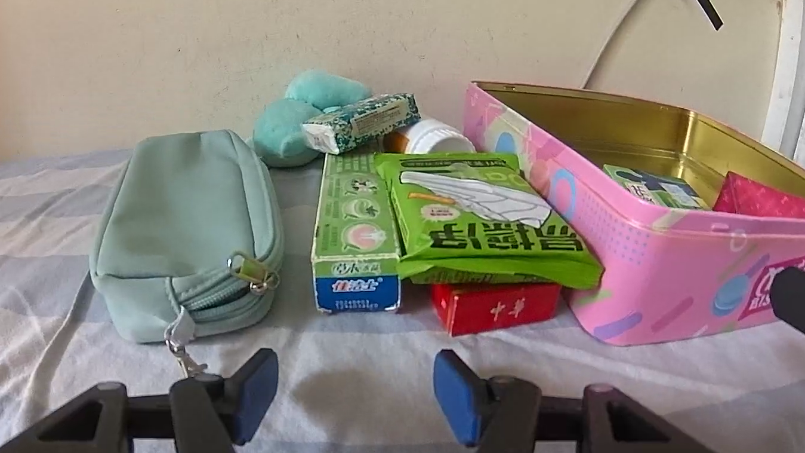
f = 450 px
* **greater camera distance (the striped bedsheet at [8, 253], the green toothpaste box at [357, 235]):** striped bedsheet
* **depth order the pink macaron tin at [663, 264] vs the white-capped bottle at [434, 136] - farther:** white-capped bottle
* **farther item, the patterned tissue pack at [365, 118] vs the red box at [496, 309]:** patterned tissue pack
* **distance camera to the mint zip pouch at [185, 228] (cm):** 24.1
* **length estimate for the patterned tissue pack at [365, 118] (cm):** 8.7
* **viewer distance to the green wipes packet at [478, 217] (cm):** 18.7
